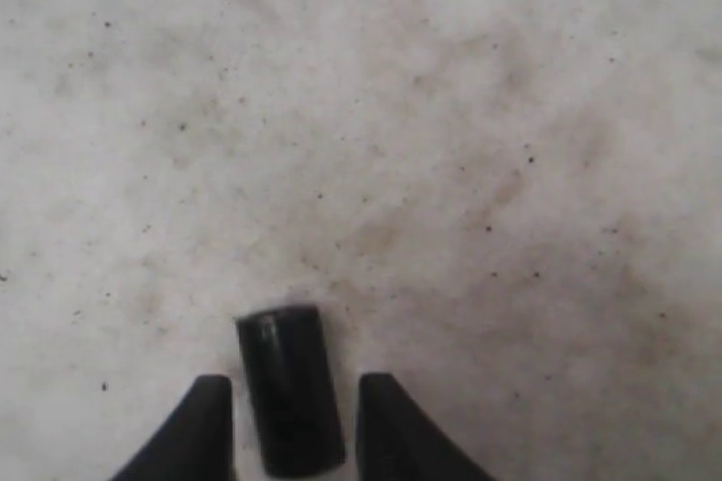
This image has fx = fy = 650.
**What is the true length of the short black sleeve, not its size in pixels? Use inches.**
1.4 inches.

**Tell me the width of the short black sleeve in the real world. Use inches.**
0.7 inches.

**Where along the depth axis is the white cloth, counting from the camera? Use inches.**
5.7 inches.

